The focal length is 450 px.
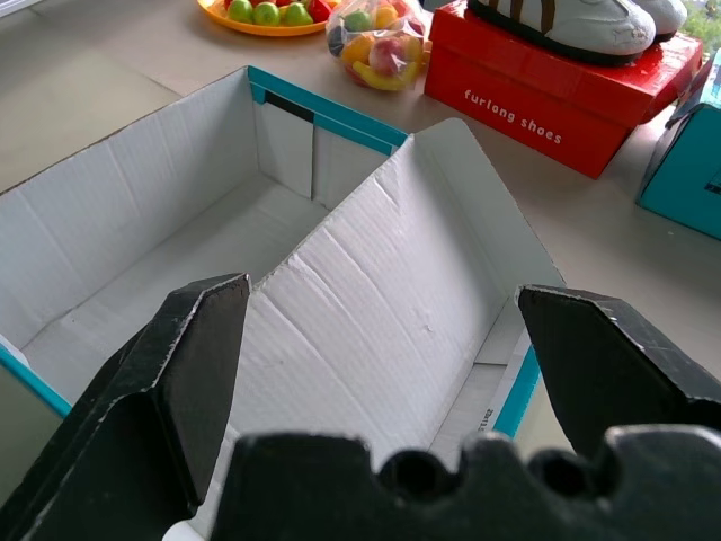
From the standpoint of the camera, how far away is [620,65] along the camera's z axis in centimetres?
37.3

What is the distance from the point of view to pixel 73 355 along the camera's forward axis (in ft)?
0.833

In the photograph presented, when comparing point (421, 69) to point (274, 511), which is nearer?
point (274, 511)

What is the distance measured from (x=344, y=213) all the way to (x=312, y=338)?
64mm

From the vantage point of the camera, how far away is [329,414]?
199mm

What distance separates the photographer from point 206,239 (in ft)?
1.040

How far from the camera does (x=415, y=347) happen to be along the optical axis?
0.786 feet

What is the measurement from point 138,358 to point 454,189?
0.242m

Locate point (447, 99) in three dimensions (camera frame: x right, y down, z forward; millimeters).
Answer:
(95, -178, 462)

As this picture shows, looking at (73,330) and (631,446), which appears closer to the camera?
(631,446)

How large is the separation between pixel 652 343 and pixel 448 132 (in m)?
0.214

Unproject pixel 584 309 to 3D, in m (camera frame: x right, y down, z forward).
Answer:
(0.039, 0.007, 0.076)

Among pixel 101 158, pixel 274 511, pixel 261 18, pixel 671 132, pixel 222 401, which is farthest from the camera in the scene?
pixel 261 18

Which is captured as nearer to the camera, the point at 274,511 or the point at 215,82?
the point at 274,511

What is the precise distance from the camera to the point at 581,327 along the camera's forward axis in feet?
0.249

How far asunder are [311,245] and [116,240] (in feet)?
0.502

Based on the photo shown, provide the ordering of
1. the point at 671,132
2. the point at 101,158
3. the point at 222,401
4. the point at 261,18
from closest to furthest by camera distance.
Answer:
the point at 222,401
the point at 101,158
the point at 671,132
the point at 261,18

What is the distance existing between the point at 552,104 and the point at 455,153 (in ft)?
0.625

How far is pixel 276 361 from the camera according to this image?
0.185m

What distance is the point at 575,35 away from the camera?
365mm

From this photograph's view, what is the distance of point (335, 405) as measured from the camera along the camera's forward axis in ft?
0.663

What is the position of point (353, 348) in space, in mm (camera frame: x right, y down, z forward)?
(-1, 37, 213)

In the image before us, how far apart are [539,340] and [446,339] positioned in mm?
167
